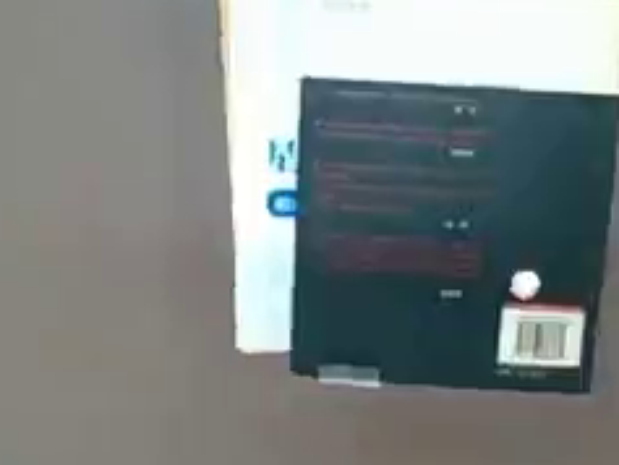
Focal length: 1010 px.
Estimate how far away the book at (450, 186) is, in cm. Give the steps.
Real size ≈ 15.8 cm
Edges: (301, 181), (611, 193)
Size in pixels = sqrt((611 - 301)^2 + (193 - 181)^2) = 310 px
Distance from the camera = focal length * real size / size in pixels = 1010 * 15.8 / 310 = 51.5 cm
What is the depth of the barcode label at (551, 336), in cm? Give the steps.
Real size ≈ 4.3 cm
Edges: (500, 336), (583, 336)
Size in pixels = 583 - 500 = 83 px
Distance from the camera = focal length * real size / size in pixels = 1010 * 4.3 / 83 = 52.3 cm
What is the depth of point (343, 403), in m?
0.608
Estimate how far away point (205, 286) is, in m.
0.602
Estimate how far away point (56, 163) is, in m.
0.596
